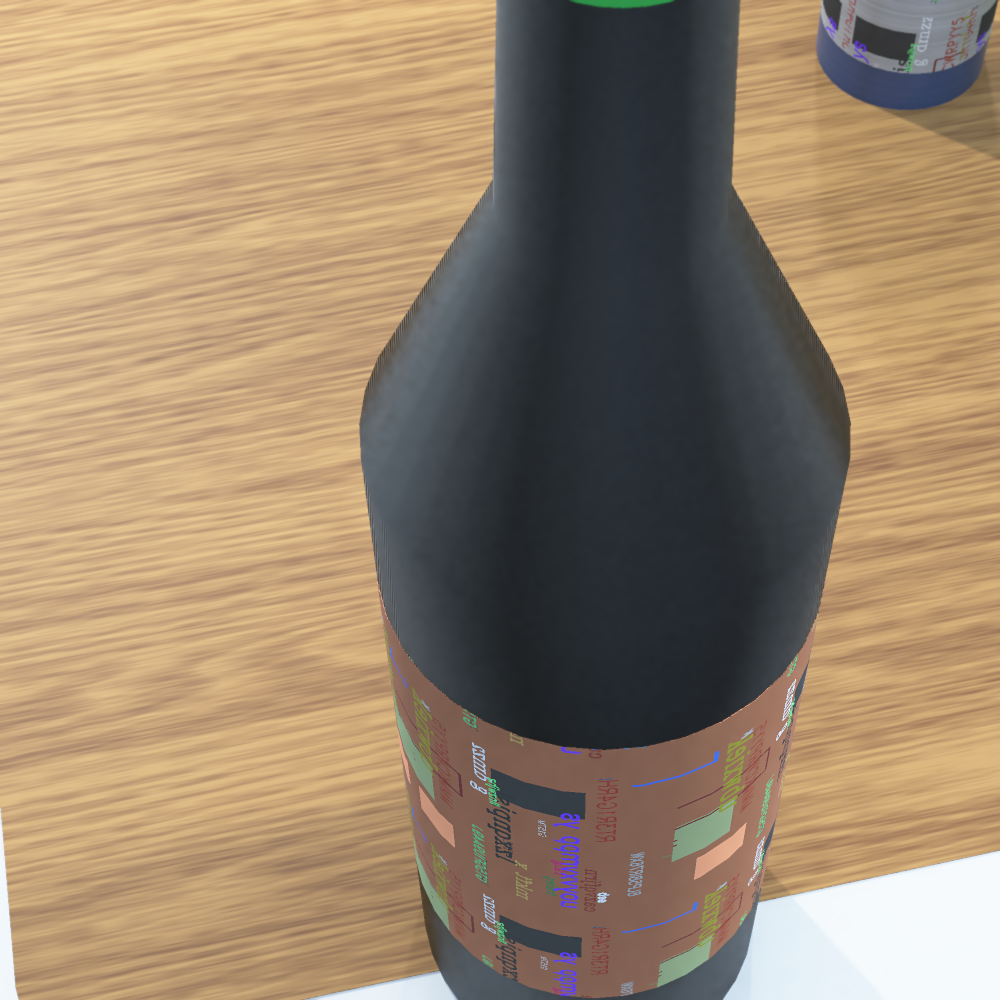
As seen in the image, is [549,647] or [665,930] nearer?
[549,647]

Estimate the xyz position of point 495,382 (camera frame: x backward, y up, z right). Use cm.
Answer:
(-27.7, 1.6, -0.1)

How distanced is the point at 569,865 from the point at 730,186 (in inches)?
5.67

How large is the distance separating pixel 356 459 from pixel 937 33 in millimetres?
209

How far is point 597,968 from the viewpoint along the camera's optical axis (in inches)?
15.76

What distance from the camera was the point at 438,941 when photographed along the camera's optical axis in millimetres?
441

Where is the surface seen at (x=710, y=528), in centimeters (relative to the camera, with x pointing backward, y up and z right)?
(-28.7, -0.4, 3.0)

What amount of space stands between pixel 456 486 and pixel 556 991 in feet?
0.529

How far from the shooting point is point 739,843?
377 mm

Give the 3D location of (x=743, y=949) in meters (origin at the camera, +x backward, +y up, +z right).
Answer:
(-0.445, -0.098, 0.053)

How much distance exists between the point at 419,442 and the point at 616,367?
37 millimetres

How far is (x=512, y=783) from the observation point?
1.116ft

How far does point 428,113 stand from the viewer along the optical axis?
24.05 inches

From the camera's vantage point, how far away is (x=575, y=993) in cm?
41.3

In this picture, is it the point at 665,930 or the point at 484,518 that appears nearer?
the point at 484,518

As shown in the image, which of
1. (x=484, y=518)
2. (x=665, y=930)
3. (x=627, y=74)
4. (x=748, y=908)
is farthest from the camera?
(x=748, y=908)

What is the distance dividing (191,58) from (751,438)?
0.388 metres

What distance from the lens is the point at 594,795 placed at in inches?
13.25

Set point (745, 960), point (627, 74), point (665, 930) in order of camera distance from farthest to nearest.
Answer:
point (745, 960), point (665, 930), point (627, 74)

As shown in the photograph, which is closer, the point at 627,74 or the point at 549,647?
the point at 627,74

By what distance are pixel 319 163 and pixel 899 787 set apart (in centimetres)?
25.3

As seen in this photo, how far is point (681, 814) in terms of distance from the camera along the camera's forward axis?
1.142 feet

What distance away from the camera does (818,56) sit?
2.031ft
